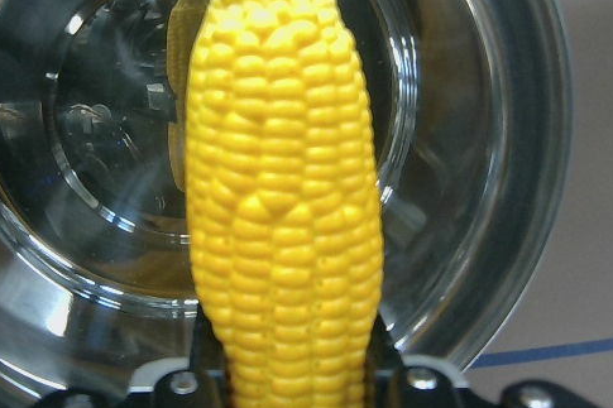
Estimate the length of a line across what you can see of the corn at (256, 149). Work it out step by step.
True size ≈ 3.9 cm
Opposite edges: (186, 153), (371, 143)
Size in the image = √((371 - 186)² + (153 - 143)²) = 185 px
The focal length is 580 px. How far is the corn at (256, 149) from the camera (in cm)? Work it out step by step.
Distance = focal length · true size / size in the image = 580 · 3.9 / 185 = 12.2 cm
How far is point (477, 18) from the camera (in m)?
0.199
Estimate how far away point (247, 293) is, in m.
0.122
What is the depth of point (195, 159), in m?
0.122
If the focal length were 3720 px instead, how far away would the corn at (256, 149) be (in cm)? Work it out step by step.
Distance = focal length · true size / size in the image = 3720 · 3.9 / 185 = 78.4 cm
